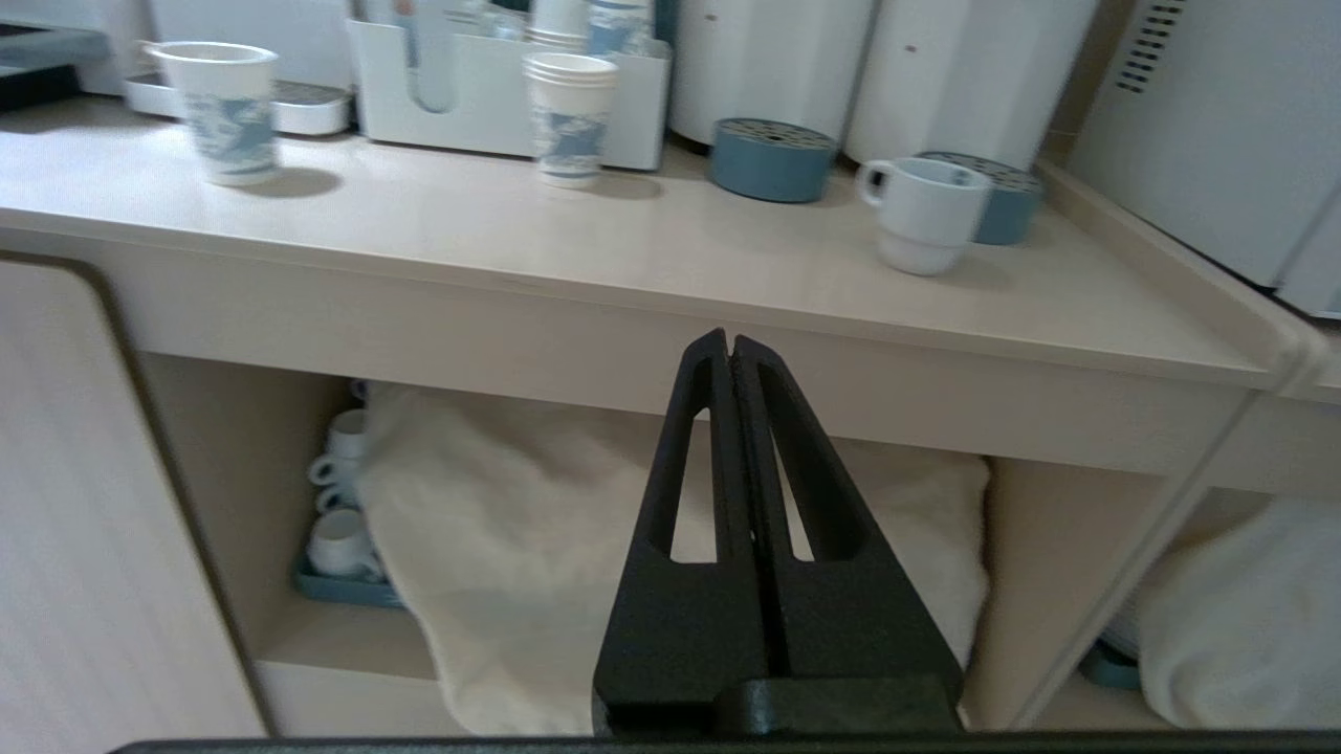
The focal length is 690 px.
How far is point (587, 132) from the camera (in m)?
0.577
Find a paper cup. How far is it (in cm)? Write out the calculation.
Position in the image: (570, 80)
Edges: (560, 185), (572, 55)
Size in pixels = √((572 - 560)² + (185 - 55)²) = 131 px
True size ≈ 11.1 cm
Depth = focal length × true size / size in pixels = 690 × 11.1 / 131 = 58.5 cm
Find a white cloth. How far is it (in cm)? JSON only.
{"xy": [505, 478], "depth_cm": 73.9}
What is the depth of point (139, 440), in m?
0.530
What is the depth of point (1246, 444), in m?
0.510
